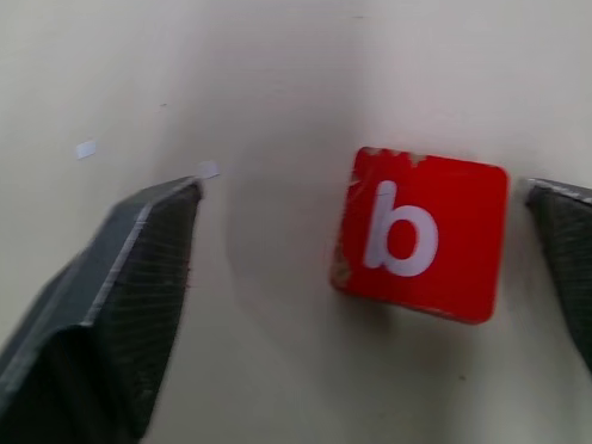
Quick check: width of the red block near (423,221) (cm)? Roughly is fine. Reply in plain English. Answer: The width of the red block near (423,221) is 3 cm.
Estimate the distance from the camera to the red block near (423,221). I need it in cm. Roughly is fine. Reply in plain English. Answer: Relative to the camera, the red block near (423,221) sits at a depth of 9 cm.
